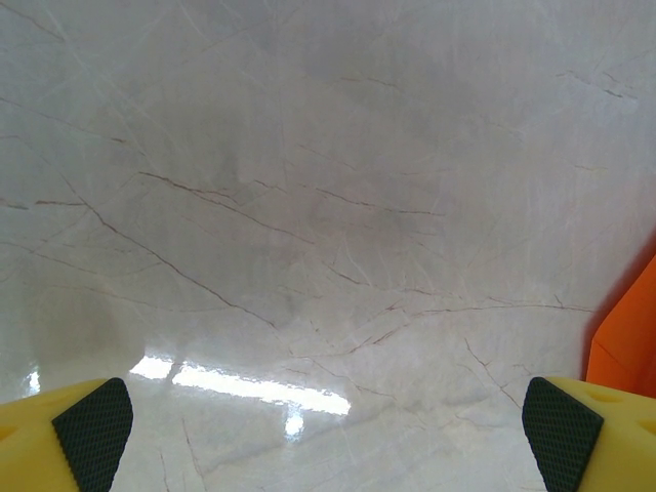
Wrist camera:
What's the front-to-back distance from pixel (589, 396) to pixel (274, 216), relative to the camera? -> about 3.5 cm
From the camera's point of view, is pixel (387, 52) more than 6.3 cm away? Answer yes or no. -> yes
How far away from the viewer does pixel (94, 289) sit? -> about 10.1 cm
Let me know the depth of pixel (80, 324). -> about 10.2 cm
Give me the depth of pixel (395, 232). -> about 12.6 cm
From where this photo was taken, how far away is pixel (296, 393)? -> about 12.7 cm
